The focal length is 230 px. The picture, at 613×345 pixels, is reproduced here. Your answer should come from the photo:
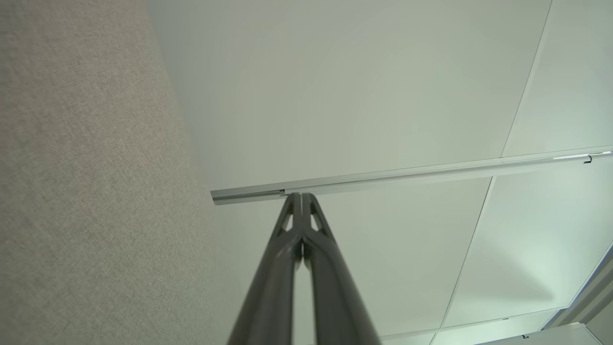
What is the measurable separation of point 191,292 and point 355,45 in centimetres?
68.3

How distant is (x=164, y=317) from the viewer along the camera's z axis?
0.244 meters

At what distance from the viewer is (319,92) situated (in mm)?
688

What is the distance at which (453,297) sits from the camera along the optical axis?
118.3 centimetres

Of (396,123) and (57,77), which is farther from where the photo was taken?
(396,123)

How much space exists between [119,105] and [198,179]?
182mm

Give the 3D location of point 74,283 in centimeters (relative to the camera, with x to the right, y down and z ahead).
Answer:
(-15.5, 6.7, 14.9)

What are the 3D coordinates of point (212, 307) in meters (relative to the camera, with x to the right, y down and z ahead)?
(-0.151, 0.200, 0.374)

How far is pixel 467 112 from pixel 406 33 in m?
0.315

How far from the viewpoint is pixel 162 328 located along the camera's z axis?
0.240m

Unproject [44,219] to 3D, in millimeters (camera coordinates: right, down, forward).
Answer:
(-161, 22, 136)

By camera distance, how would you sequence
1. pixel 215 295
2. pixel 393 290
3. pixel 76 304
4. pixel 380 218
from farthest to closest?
pixel 393 290
pixel 380 218
pixel 215 295
pixel 76 304

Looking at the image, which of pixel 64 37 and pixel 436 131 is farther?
pixel 436 131

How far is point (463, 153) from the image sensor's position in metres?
0.812

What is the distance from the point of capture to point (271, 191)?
0.838 meters

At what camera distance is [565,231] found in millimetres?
1014

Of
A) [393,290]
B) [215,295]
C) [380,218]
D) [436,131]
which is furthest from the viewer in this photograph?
[393,290]

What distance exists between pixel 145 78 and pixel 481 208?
1.110 meters

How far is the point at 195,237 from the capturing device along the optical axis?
1.113ft

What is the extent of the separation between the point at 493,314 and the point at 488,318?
4.1cm

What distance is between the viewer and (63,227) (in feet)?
0.484

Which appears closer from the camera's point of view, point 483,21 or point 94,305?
point 94,305

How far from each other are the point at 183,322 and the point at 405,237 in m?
0.883
